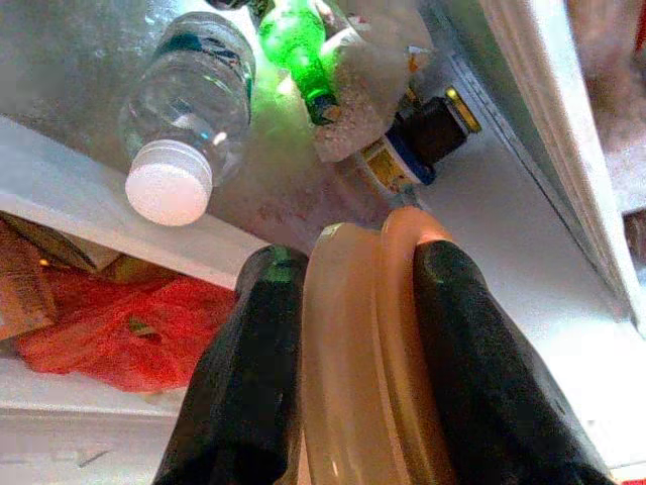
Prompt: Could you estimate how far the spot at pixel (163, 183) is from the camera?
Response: The z-distance from the camera to the spot at pixel (163, 183) is 0.148 m.

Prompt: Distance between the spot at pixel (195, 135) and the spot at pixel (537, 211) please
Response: The distance separating the spot at pixel (195, 135) and the spot at pixel (537, 211) is roughly 0.390 m.

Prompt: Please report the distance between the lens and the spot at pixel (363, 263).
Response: Relative to the camera, the spot at pixel (363, 263) sits at a depth of 0.085 m.

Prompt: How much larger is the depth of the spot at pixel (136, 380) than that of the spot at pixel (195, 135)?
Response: The difference in camera distance, the spot at pixel (136, 380) minus the spot at pixel (195, 135), is 0.149 m.

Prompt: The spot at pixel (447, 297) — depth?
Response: In camera coordinates, the spot at pixel (447, 297) has a depth of 0.072 m.

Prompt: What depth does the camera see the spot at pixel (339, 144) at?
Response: The distance from the camera to the spot at pixel (339, 144) is 0.386 m.

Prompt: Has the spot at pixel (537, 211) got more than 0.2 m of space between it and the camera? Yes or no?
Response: yes

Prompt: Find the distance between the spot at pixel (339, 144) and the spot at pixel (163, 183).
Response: The segment joining the spot at pixel (339, 144) and the spot at pixel (163, 183) has a length of 0.258 m.

